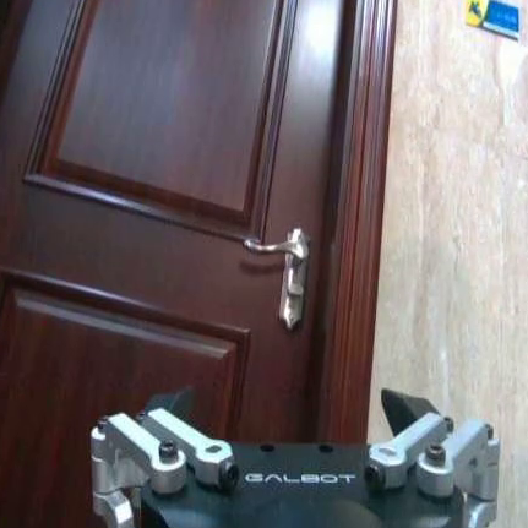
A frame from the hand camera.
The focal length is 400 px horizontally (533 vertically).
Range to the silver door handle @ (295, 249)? Around 77.2 centimeters
